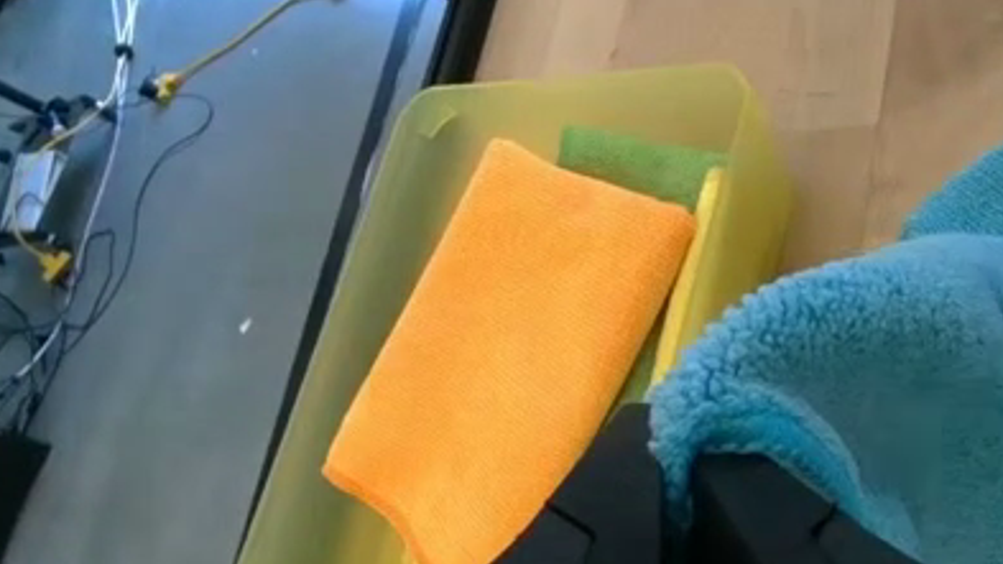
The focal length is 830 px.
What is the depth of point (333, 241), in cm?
203.9
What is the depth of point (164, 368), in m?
2.283
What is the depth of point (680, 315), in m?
0.281
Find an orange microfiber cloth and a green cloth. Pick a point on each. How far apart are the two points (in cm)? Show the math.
Orange microfiber cloth: at (537, 299), depth ≈ 30.3 cm
Green cloth: at (662, 172), depth ≈ 32.2 cm
Difference in the image plane ≈ 6.9 cm
Depth difference = 32.2 - 30.3 = 1.9 cm
Straight-line distance = √(difference in the image plane² + depth difference²) = √(6.9² + 1.9²) = 7.2 cm
